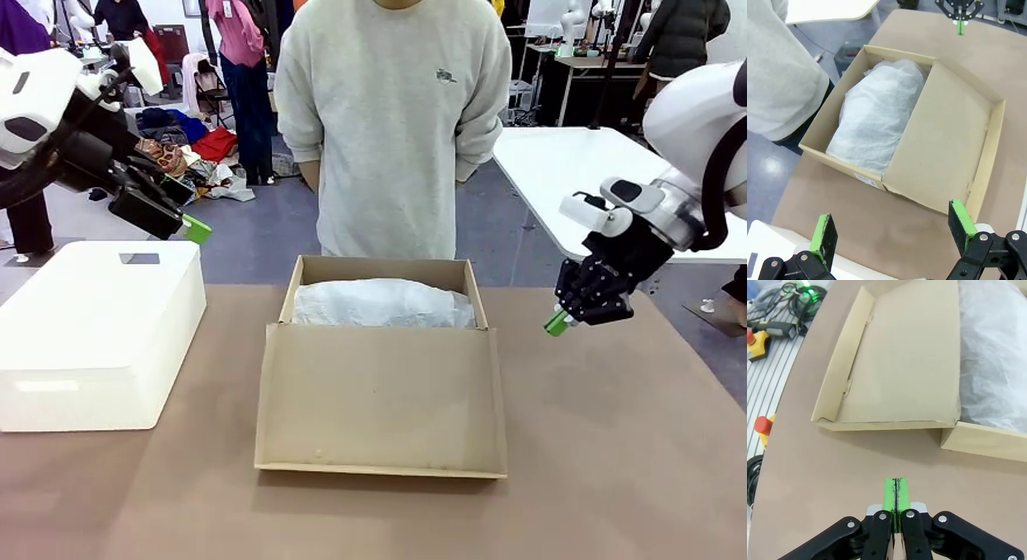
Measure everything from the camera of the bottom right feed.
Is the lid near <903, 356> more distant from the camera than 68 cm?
no

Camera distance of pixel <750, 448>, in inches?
19.2 in

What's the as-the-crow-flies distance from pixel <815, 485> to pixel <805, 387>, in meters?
0.187 m

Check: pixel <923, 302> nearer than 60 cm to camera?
yes

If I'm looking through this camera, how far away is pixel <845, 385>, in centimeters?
36.9 cm

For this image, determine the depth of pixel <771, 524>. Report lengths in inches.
12.0 in

